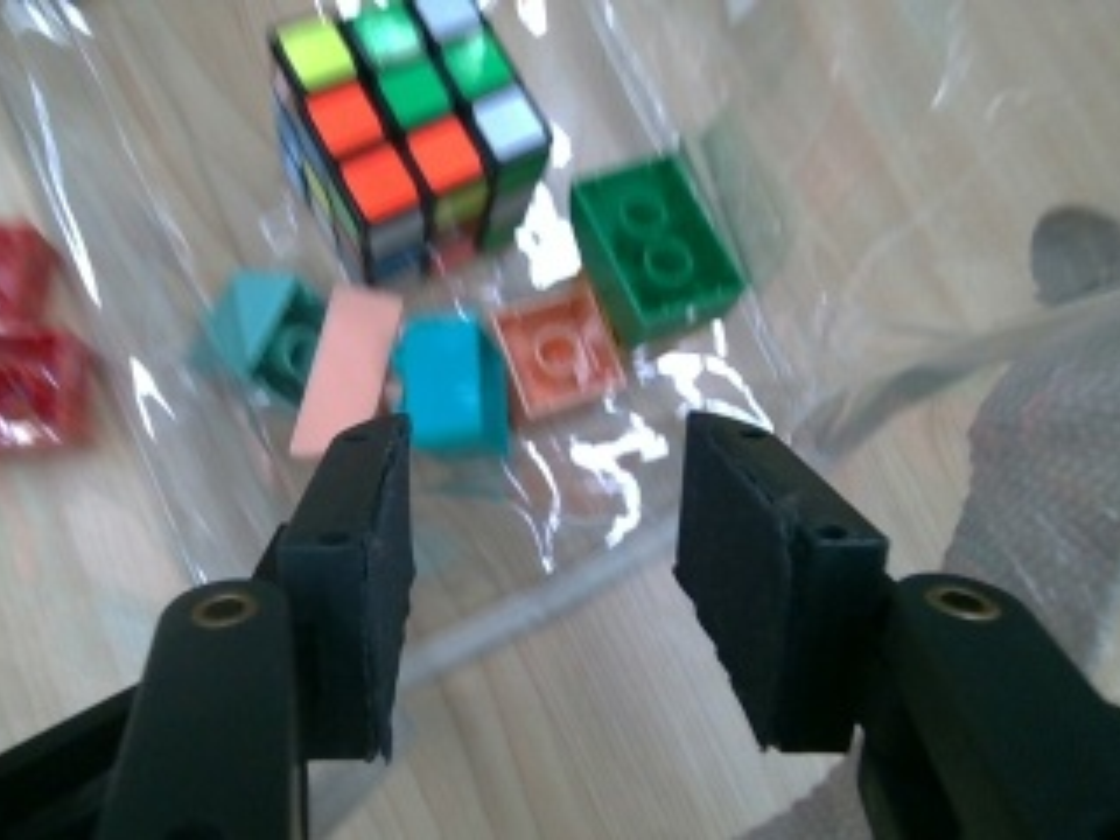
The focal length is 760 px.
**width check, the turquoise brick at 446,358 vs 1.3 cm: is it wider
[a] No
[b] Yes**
[b] Yes

